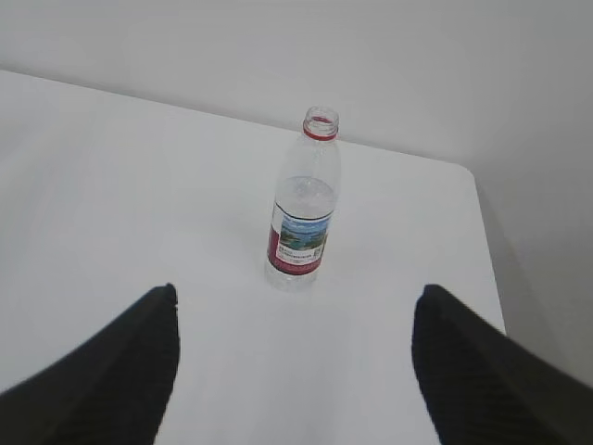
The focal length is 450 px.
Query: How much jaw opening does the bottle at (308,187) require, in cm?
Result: 6.0 centimetres
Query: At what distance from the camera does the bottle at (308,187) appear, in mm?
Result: 415 millimetres
